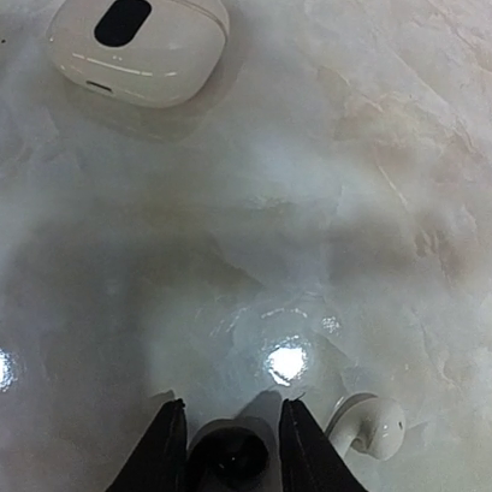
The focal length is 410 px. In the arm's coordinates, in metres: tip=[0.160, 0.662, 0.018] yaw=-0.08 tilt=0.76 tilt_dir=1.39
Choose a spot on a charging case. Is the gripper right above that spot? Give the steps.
Charging case: pixel (138, 35)
Going straight down, the gripper lands at: (230, 415)
Gap right in the picture ≈ -0.026 m
Gap up in the picture ≈ 0.097 m
Picture right, in the arm's axes = (cos(yaw), sin(yaw)) = (cos(-0.08), sin(-0.08)) = (0.997, -0.080)
Picture up, in the arm's axes = (-sin(yaw), cos(yaw)) = (0.080, 0.997)
Move = gap right × picture right + gap up × picture up = -0.026 × (0.997, -0.080) + 0.097 × (0.080, 0.997) = (-0.018, 0.099) m
New position = tip + move = (0.160, 0.662) + (-0.018, 0.099) = (0.142, 0.761) m
Distance to move = √((-0.018)² + 0.099²) = 0.101 m
Lined up (within 0.02 m)? 0.101 ≥ 0.02, so no
